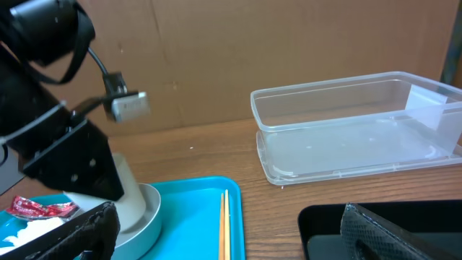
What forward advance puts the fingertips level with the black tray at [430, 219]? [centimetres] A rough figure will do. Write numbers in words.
twelve centimetres

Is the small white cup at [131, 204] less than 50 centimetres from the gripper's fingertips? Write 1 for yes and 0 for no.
1

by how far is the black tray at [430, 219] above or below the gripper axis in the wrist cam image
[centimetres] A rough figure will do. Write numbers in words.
twelve centimetres down

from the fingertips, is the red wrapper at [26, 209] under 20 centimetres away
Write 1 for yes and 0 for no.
0

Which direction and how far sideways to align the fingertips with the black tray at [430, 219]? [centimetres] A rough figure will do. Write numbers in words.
twenty-two centimetres right

